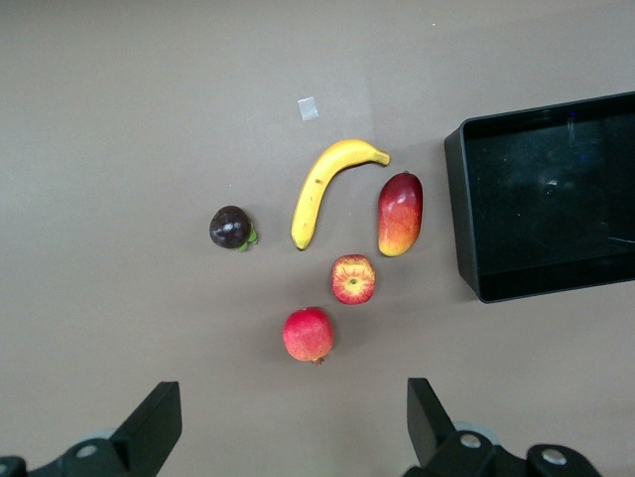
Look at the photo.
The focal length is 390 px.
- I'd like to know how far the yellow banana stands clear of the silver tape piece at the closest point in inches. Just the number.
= 2.1
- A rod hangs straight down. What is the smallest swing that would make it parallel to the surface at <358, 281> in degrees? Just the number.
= 87
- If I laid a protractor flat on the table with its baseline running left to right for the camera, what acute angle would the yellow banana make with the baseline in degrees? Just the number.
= 47
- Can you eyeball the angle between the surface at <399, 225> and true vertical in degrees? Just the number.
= 77
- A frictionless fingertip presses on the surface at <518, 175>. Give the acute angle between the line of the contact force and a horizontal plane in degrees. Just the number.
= 90
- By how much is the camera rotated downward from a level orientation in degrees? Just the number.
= 82
